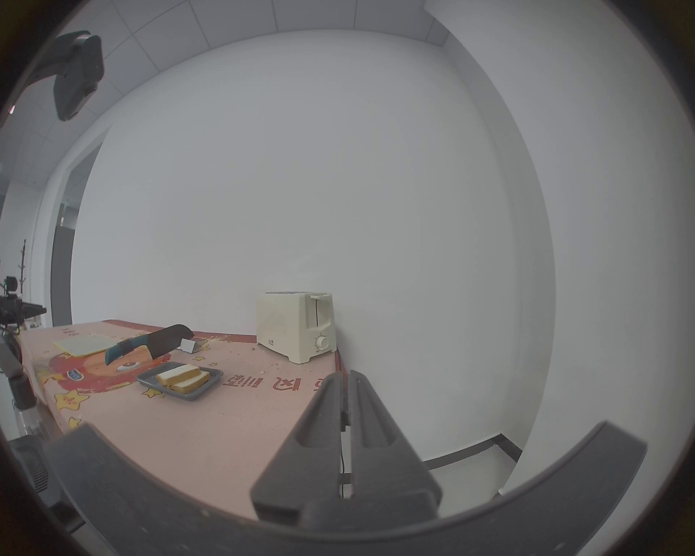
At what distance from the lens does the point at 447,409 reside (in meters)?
0.649

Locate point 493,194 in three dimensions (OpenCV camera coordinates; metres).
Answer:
(0.677, -0.388, 0.687)

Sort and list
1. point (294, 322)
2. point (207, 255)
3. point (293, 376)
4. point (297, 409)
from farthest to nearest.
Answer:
point (207, 255) → point (294, 322) → point (293, 376) → point (297, 409)

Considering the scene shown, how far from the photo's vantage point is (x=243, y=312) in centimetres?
63.3

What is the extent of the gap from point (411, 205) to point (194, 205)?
0.899 meters

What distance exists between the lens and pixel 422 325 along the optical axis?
655mm

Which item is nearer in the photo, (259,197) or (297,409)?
(297,409)

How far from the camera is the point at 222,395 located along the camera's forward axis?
0.792 feet

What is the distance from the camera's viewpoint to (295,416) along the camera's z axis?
21.8 centimetres

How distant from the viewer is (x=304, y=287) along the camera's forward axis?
0.649 metres

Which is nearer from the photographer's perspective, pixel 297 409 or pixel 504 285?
pixel 297 409

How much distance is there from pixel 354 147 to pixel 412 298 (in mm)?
642

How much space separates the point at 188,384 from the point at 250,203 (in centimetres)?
64.0

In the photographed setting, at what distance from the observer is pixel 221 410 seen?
0.206m

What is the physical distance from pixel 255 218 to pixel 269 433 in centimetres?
67.8

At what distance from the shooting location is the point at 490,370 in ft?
2.176

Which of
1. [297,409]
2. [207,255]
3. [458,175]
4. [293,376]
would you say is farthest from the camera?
[458,175]

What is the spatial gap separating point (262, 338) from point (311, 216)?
0.442m

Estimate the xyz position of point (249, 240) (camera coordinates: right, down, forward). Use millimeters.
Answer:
(-363, -138, 645)

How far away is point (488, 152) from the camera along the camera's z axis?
0.699 m

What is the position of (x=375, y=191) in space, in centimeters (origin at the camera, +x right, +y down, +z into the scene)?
(10.8, -32.8, 66.8)

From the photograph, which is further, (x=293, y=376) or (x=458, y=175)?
(x=458, y=175)

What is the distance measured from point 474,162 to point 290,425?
1.111m
